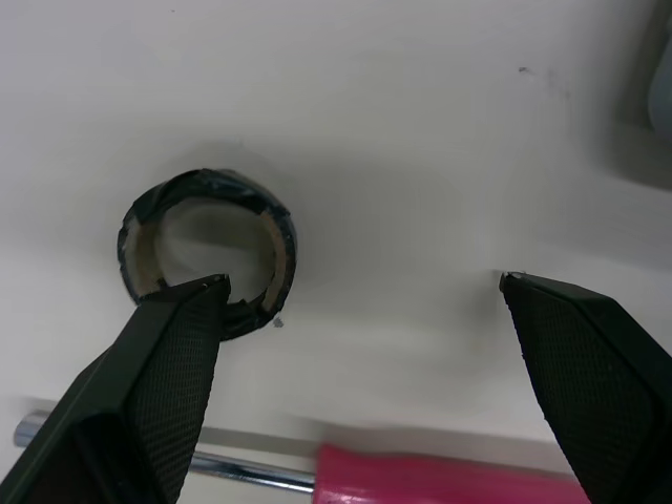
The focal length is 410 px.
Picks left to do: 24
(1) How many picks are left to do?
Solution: There are 24 picks left to do.
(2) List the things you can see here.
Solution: Black tape-like ring, pink-handled tool, two dark gripper fingers, part of a greyish object, white surface
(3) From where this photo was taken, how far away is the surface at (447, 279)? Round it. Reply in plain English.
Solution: 11 cm or so.
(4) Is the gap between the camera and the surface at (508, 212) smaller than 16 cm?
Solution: Yes
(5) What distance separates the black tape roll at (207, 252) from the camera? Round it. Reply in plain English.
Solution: The camera is 10 cm from the black tape roll at (207, 252).
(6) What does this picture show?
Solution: A black ring that looks like a roll of tape and a tool with a pink handle and metal shaft lie on a white surface, with two dark gripper fingers reaching in from the bottom.
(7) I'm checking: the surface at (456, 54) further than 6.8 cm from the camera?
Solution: Yes
